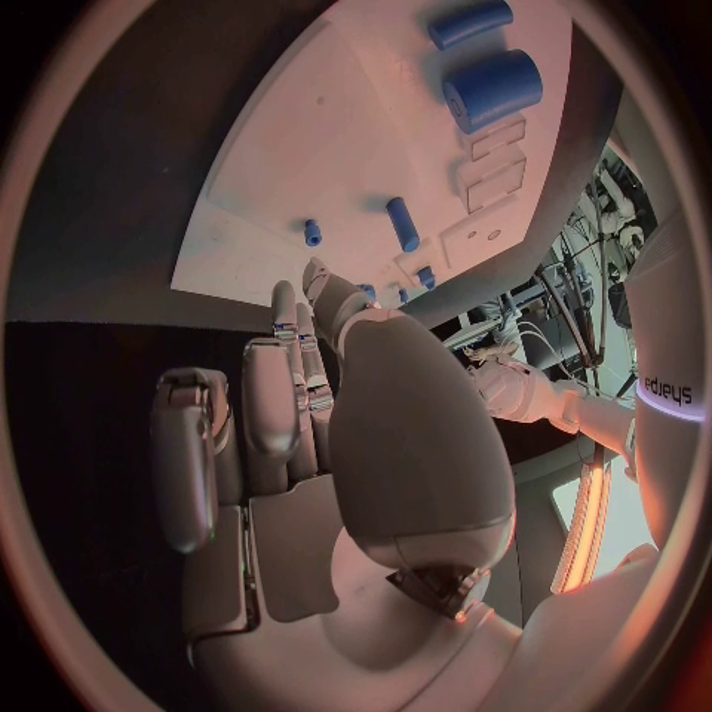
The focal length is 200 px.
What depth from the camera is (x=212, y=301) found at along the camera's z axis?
0.210 m

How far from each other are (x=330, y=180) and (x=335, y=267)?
108 mm

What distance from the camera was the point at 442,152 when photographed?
0.397 feet

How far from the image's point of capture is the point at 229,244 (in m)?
0.148

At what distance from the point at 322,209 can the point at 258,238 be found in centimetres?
6.1

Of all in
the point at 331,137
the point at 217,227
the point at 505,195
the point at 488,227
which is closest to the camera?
the point at 331,137

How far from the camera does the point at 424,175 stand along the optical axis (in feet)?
0.465

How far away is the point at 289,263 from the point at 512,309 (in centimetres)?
141.3

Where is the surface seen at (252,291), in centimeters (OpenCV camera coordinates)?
(-12.1, -6.3, 22.4)

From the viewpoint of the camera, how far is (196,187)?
9.5 cm

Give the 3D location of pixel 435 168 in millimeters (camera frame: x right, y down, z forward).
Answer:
(74, -131, 136)

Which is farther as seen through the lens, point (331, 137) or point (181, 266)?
point (181, 266)

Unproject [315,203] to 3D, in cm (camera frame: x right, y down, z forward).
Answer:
(-2.9, -10.0, 14.5)

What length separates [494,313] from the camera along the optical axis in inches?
52.12

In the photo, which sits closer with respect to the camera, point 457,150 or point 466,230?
point 457,150

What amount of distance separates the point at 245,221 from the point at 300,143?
0.227 feet

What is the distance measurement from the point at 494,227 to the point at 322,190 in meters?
0.242

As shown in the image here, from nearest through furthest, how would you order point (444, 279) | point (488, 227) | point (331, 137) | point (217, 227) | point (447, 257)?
point (331, 137) < point (217, 227) < point (488, 227) < point (447, 257) < point (444, 279)

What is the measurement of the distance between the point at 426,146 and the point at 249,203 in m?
0.141

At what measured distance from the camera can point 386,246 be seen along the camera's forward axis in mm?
224

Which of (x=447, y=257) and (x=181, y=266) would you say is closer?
(x=181, y=266)

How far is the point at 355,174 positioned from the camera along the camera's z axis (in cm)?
12.9

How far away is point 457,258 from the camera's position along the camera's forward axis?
28.1cm
